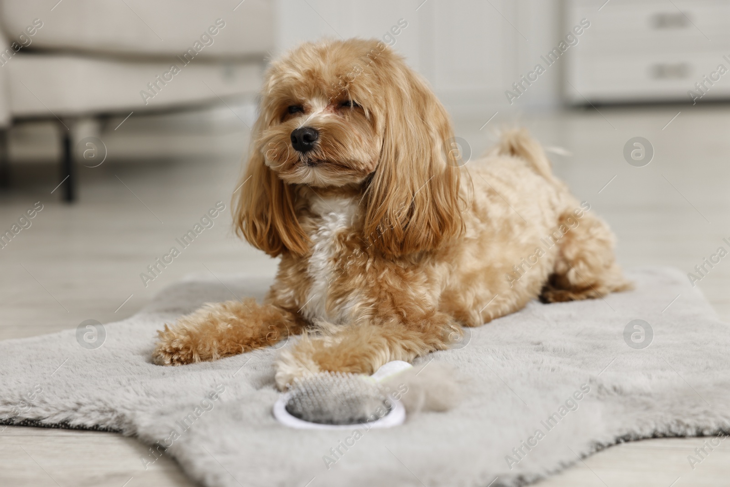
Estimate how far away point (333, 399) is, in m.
1.31
